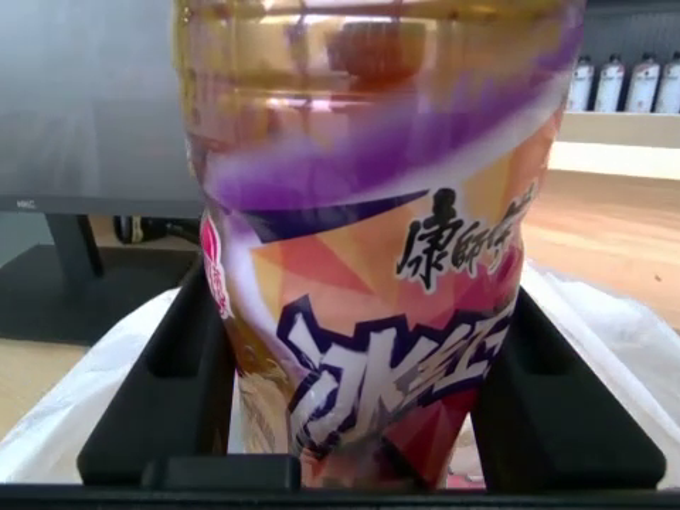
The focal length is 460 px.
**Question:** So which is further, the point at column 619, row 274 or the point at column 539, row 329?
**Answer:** point at column 619, row 274

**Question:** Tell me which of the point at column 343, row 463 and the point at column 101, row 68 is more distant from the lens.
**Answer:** point at column 101, row 68

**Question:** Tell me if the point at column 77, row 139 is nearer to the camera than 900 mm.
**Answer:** yes

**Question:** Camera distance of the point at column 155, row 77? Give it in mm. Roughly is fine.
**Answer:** 371

